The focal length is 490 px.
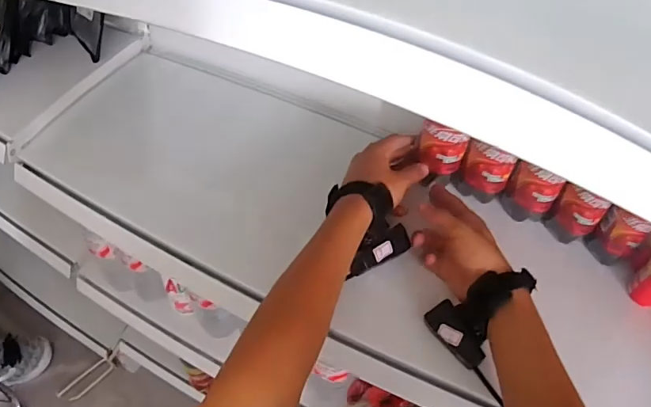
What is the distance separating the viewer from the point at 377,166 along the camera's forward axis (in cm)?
53.5

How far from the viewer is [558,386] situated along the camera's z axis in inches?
13.18

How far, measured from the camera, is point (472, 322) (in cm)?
43.8

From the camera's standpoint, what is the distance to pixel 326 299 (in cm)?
39.2

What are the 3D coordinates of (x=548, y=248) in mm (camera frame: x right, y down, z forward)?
(284, 55, 574)

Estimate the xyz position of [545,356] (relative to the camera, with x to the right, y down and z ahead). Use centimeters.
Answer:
(18.0, 12.5, 35.7)

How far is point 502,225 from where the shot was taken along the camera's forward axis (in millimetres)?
591

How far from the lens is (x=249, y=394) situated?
300 millimetres

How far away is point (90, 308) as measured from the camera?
1.053 m

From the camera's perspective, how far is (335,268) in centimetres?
41.5

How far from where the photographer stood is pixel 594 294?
21.20 inches

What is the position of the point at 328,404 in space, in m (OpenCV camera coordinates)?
(0.001, 0.307, 0.703)
